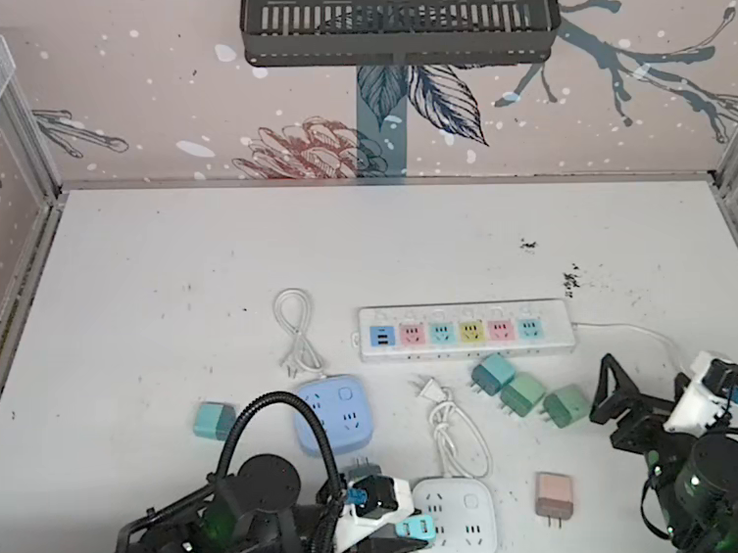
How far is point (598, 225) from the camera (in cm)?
117.3
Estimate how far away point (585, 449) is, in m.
0.93
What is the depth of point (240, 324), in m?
1.06
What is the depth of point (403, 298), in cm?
107.4
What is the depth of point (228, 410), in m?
0.94
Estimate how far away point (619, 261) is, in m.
1.12
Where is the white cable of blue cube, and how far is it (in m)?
(293, 306), 1.065 m
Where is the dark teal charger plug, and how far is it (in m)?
(495, 371), 0.969 m
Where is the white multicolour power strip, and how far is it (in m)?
(468, 331), 1.006 m
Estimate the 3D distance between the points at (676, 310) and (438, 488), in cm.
46.7
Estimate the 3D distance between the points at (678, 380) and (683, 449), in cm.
13.3
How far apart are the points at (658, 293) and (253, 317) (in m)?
0.62
